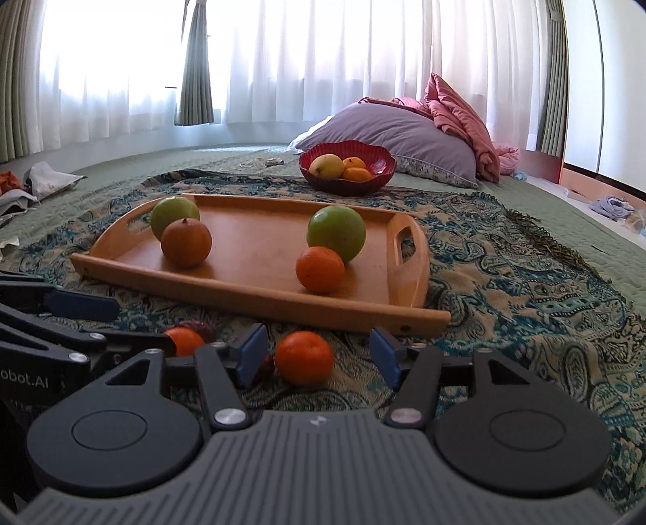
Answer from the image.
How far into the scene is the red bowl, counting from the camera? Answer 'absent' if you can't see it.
roughly 64.5 centimetres
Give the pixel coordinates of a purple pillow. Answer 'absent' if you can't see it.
(391, 135)
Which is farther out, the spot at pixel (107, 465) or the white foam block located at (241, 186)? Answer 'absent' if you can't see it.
absent
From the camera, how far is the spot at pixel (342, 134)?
roughly 103.6 centimetres
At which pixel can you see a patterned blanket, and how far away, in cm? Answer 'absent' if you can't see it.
(504, 275), 29.7 centimetres
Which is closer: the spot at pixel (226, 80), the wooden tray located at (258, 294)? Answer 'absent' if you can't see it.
the wooden tray located at (258, 294)
